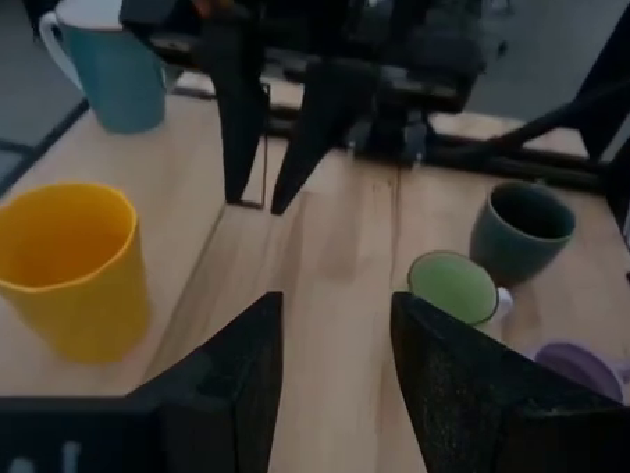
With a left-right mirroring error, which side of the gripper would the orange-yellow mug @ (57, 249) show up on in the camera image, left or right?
Right
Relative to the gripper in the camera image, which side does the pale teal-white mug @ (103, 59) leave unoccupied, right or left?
Right
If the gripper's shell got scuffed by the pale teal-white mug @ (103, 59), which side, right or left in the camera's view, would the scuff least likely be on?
Right
